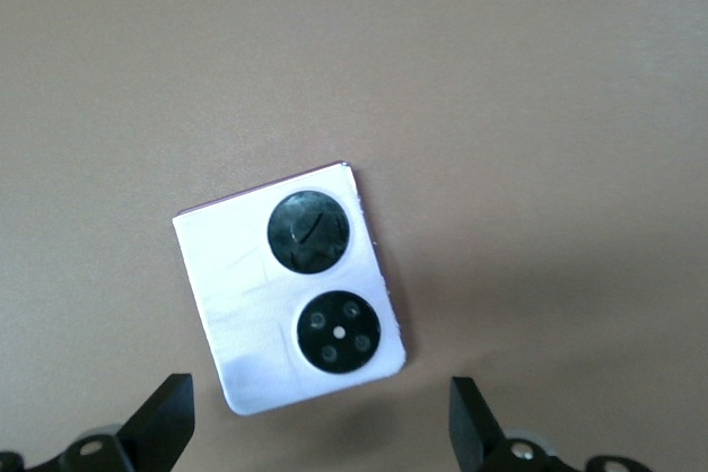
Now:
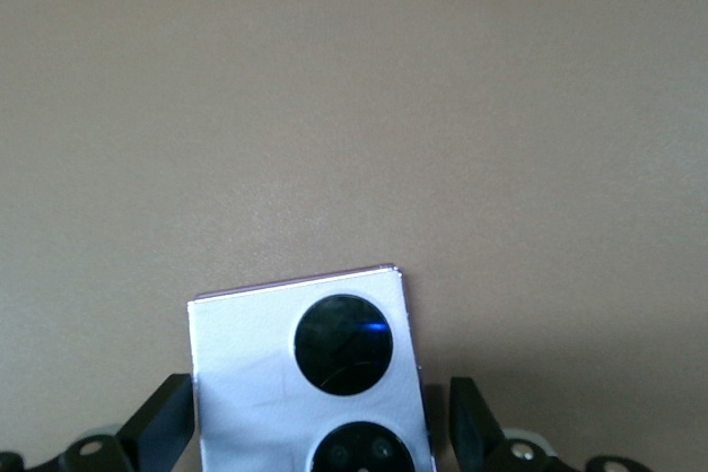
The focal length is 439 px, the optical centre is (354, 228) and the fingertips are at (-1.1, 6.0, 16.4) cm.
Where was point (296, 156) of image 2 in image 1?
[245, 78]
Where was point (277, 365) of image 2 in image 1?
[256, 258]
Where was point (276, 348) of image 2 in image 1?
[253, 244]
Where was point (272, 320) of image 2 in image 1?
[247, 222]
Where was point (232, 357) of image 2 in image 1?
[218, 257]
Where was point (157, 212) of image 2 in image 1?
[129, 147]
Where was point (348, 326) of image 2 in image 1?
[310, 216]
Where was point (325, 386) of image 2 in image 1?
[298, 268]
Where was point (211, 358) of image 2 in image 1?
[201, 261]
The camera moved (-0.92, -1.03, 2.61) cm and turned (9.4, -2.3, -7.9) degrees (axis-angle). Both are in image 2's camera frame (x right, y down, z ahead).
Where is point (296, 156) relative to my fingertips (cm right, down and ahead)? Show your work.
Same point in image 1: (245, 78)
Lens distortion: small
Corrected for the turn = (245, 78) rotated by (-9.4, 2.3, 7.9) degrees = (283, 144)
Shift in x = 283 - 296 = -13 px
Pixels from centre = 283 - 354 = -71 px
Depth = (focal length · move right - pixels from centre · move ahead) / shift = (439 · (-0.92) - (-71) · 2.61) / (-13) = (-403.88 - (-185.31)) / (-13) = -218.57 / (-13) = 16.8 cm
Right of the camera = (x - centre x) · depth / focal length = (296 - 354) · 16.8 / 439 = -2.2 cm
Down from the camera = (y - centre y) · depth / focal length = (156 - 228) · 16.8 / 439 = -2.8 cm
Offset = (right, down, depth) - fingertips = (-2.2, -2.8, 16.8) - (-1.1, 6.0, 16.4) = (-1.1, -8.8, 0.4) cm
Between the fingers? no
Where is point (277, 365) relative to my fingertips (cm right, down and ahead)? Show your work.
Same point in image 1: (256, 258)
Lens distortion: small
Corrected for the turn = (256, 258) rotated by (-9.4, 2.3, 7.9) degrees = (264, 318)
Shift in y = 318 - 365 = -47 px
Pixels from centre = 318 - 228 = 90 px
Depth = (focal length · move down - pixels from centre · move ahead) / shift = (439 · (-1.03) - 90 · 2.61) / (-47) = (-452.17 - 234.9) / (-47) = -687.07 / (-47) = 14.6 cm
Right of the camera = (x - centre x) · depth / focal length = (277 - 354) · 14.6 / 439 = -2.6 cm
Down from the camera = (y - centre y) · depth / focal length = (365 - 228) · 14.6 / 439 = 4.6 cm
Offset = (right, down, depth) - fingertips = (-2.6, 4.6, 14.6) - (-1.1, 6.0, 16.4) = (-1.5, -1.4, -1.8) cm
Between the fingers? maybe
